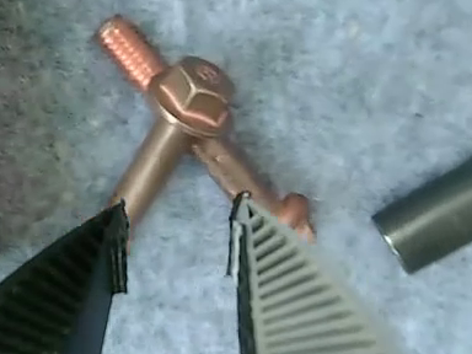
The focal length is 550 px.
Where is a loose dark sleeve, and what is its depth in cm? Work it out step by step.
Pixel: (451, 210)
Opposite edges: (435, 179), (469, 243)
Apparent span = sqrt((469 - 435)^2 + (243 - 179)^2) = 72 px
Real span: about 1.8 cm
Distance = focal length * real span / apparent span = 550 * 1.8 / 72 = 13.8 cm
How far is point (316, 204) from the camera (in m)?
0.154
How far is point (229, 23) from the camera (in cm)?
13.4
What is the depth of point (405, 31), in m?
0.134
